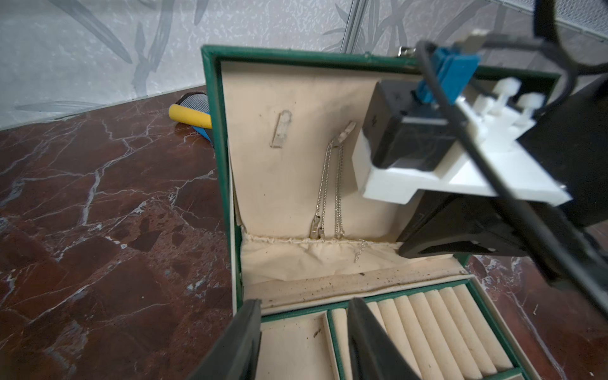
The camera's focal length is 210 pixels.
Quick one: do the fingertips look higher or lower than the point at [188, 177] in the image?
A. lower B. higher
A.
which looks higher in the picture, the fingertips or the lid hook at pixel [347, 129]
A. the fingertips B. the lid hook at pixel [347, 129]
B.
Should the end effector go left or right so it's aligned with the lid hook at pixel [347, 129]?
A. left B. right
B.
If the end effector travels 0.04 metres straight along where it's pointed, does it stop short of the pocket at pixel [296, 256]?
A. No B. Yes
B.
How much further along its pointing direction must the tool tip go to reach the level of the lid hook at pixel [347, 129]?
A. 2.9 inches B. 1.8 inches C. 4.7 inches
A.
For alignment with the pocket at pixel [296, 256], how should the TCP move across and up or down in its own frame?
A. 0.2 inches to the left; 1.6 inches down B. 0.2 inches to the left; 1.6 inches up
A.
